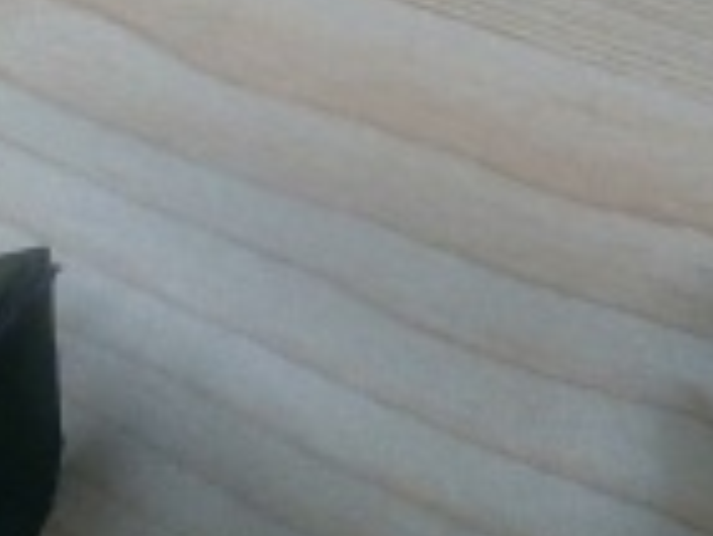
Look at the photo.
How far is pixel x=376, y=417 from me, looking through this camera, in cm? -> 11.0
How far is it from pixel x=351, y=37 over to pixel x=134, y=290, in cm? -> 4.2
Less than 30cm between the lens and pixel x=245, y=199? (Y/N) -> Y
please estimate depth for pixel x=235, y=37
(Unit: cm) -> 13.3
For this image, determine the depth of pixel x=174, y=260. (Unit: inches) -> 4.6
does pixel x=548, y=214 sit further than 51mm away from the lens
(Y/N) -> Y
